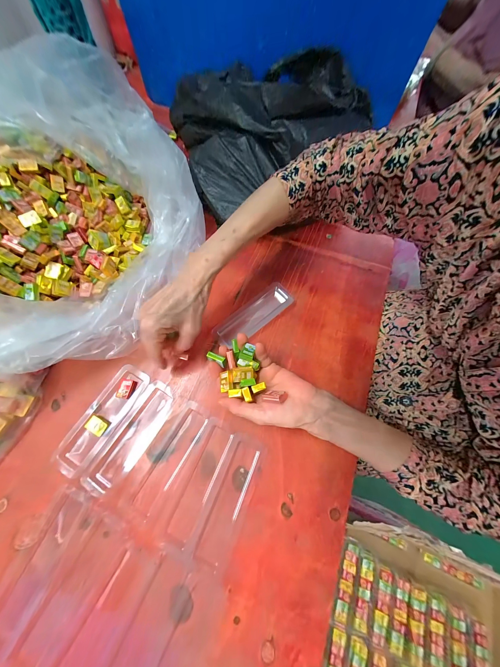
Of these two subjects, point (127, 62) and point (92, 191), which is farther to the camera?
point (127, 62)

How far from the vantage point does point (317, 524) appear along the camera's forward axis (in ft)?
0.796

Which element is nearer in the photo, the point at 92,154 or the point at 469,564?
the point at 469,564

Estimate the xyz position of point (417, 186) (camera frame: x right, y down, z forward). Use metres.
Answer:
(0.162, -0.141, 0.205)

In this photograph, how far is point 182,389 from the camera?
0.983ft

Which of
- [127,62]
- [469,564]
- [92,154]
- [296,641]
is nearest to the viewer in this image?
[296,641]

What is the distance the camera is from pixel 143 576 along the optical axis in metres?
0.225

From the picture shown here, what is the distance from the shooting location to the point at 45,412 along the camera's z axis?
28.8cm

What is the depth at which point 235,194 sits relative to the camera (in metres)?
0.363

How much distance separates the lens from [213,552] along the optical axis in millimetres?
232

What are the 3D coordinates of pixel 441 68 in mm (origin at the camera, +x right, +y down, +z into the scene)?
(609, -843, 676)

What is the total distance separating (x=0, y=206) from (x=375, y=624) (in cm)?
103.3

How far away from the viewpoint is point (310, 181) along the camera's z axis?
26.1 cm

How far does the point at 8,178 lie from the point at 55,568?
0.517 metres

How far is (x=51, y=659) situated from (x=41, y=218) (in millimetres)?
530

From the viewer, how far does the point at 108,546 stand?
23.4 centimetres

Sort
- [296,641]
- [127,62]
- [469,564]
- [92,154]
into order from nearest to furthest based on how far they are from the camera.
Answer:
[296,641]
[469,564]
[92,154]
[127,62]

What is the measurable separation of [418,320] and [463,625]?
0.666 meters

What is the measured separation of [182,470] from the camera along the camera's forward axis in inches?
10.36

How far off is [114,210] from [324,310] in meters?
0.406

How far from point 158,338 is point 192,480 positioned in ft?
0.583

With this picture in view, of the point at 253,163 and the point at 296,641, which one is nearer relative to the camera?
the point at 296,641

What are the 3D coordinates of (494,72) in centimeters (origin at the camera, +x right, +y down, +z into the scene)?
(64.6, -69.0, 56.2)
